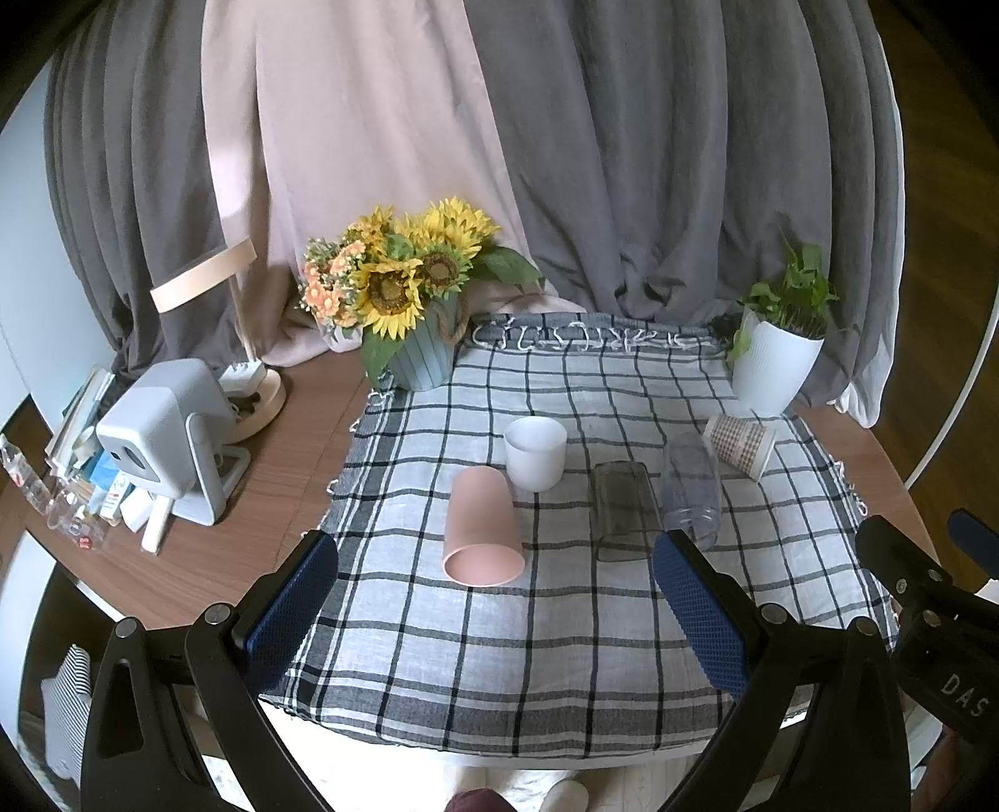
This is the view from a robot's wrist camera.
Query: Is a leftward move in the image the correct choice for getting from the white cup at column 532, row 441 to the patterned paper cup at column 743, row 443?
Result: No.
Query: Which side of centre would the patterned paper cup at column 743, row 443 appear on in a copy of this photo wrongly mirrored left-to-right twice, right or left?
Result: Right.
